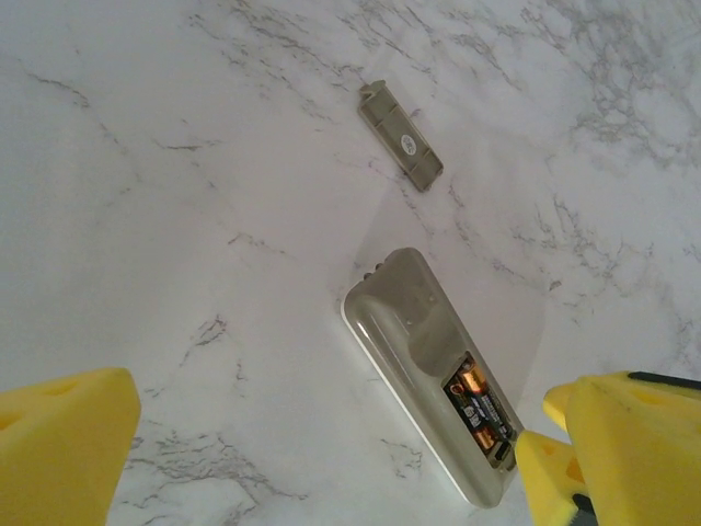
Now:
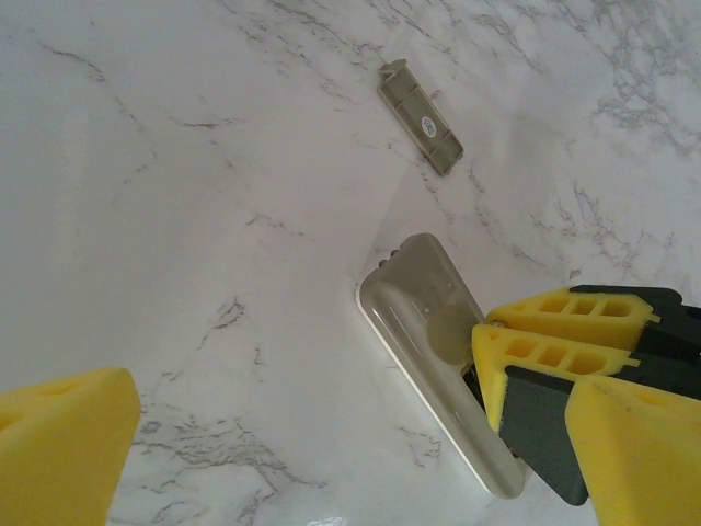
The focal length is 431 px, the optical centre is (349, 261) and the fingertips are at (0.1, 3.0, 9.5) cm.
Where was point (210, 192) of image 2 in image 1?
[193, 212]
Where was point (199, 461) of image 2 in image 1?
[181, 476]
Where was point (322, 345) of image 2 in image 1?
[305, 359]
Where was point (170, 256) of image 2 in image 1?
[153, 276]
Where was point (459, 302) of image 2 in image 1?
[441, 315]
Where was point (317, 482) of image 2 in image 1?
[298, 494]
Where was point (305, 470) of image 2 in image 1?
[286, 483]
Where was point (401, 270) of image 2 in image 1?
[385, 283]
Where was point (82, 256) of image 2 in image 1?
[69, 275]
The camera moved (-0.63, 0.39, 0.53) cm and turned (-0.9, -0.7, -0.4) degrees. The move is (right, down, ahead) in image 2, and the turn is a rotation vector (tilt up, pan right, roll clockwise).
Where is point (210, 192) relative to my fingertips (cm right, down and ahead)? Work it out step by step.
In image 1: (193, 212)
Lens distortion: small
With the camera's turn undone = (193, 212) rotated by (0.9, 0.7, 0.4) degrees = (199, 204)
Shift in y = 204 − 192 = 12 px
Pixels from centre = 204 − 261 = -57 px
Depth = (focal length × move down − pixels from centre × move ahead) ÷ shift = (431 × 0.39 − (-57) × 0.53) ÷ 12 = (168.09 − (-30.21)) ÷ 12 = 198.3 ÷ 12 = 16.5 cm
Right of the camera = (x − centre x) × depth ÷ focal length = (210 − 349) × 16.5 ÷ 431 = -5.3 cm
Down from the camera = (y − centre y) × depth ÷ focal length = (192 − 261) × 16.5 ÷ 431 = -2.6 cm
Offset = (right, down, depth) − fingertips = (-5.3, -2.6, 16.5) − (0.1, 3.0, 9.5) = (-5.4, -5.6, 7.0) cm
Between the fingers? no
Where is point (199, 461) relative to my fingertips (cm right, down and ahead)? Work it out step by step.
In image 1: (181, 476)
Lens distortion: small
With the camera's turn undone = (181, 476) rotated by (0.9, 0.7, 0.4) degrees = (187, 465)
Shift in x = 187 − 199 = -12 px
Pixels from centre = 187 − 349 = -162 px
Depth = (focal length × move right − pixels from centre × move ahead) ÷ shift = (431 × (-0.63) − (-162) × 0.53) ÷ (-12) = (-271.53 − (-85.86)) ÷ (-12) = -185.67 ÷ (-12) = 15.5 cm
Right of the camera = (x − centre x) × depth ÷ focal length = (199 − 349) × 15.5 ÷ 431 = -5.4 cm
Down from the camera = (y − centre y) × depth ÷ focal length = (461 − 261) × 15.5 ÷ 431 = 7.2 cm
Offset = (right, down, depth) − fingertips = (-5.4, 7.2, 15.5) − (0.1, 3.0, 9.5) = (-5.5, 4.2, 6.0) cm
Between the fingers? no
